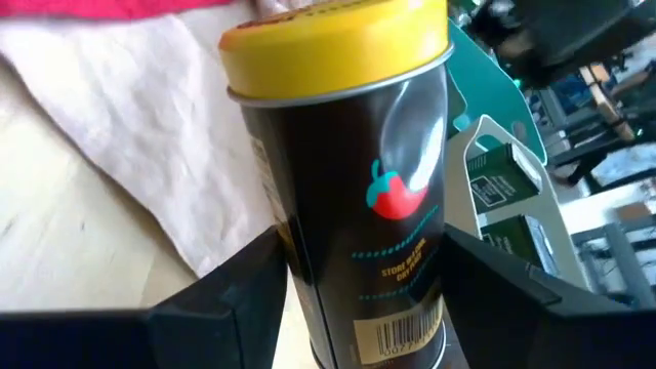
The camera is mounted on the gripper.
Seen from the gripper's frame, the fingertips reach the bottle at (353, 195) by moving 6 mm to the left, 29 mm up and 32 mm back.
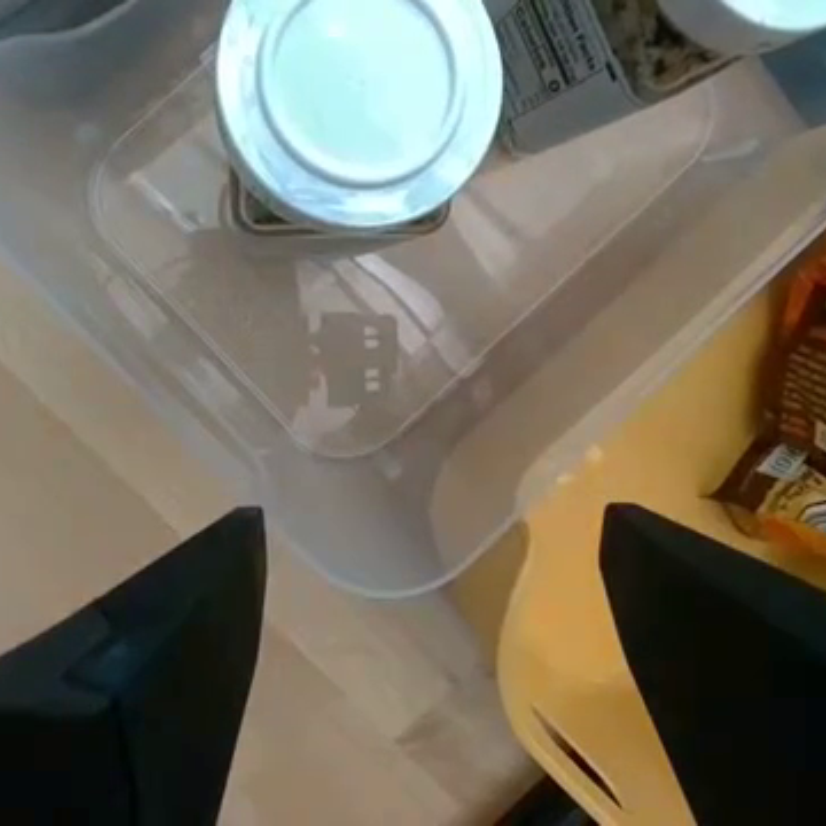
Seen from the gripper's frame, the fingertips reach the white-capped jar at (359, 104) by moving 12 mm to the left, 60 mm up and 30 mm forward.
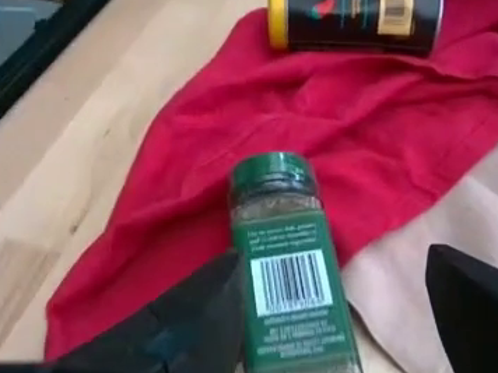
Seen from the gripper's frame, the fingertips reach the green-capped jar at (291, 287) by moving 12 mm to the left, 37 mm down and 51 mm forward.
